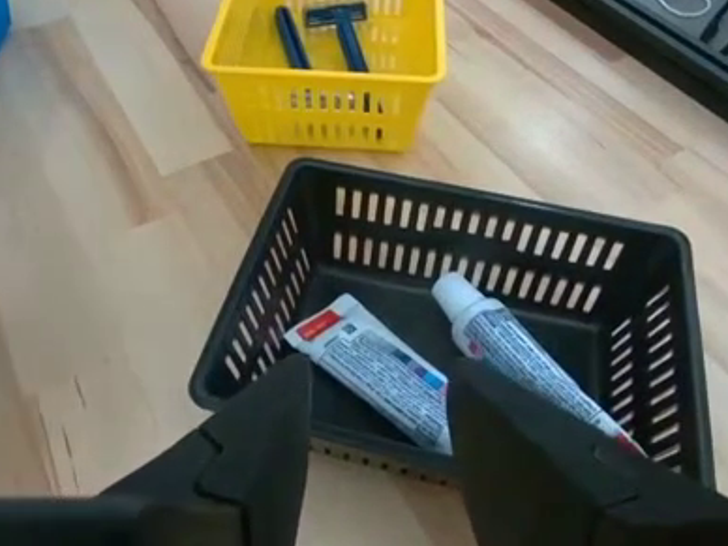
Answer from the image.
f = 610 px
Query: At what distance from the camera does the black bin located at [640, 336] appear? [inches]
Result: 9.2
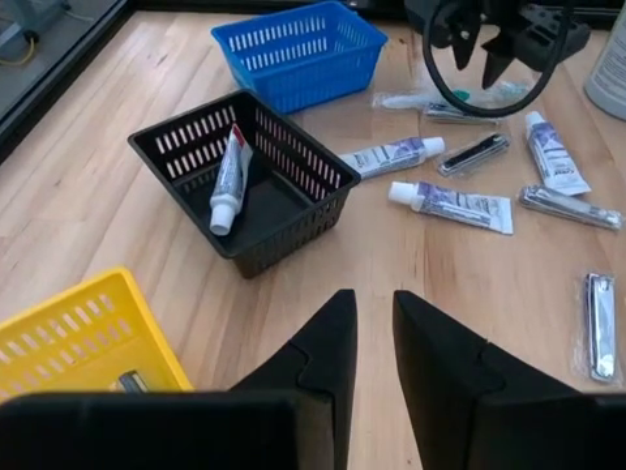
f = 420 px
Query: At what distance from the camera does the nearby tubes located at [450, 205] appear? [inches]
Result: 13.2
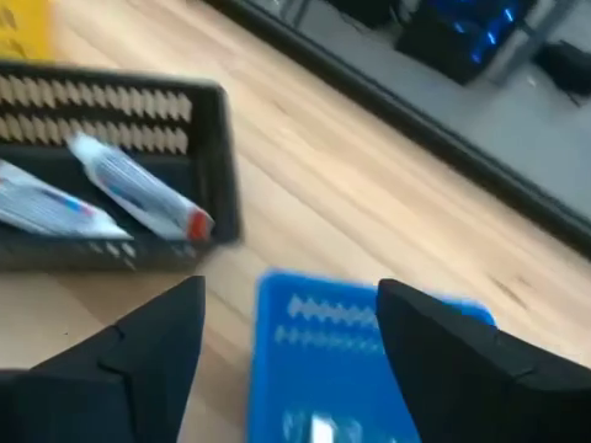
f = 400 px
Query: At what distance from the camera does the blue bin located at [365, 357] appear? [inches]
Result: 8.5
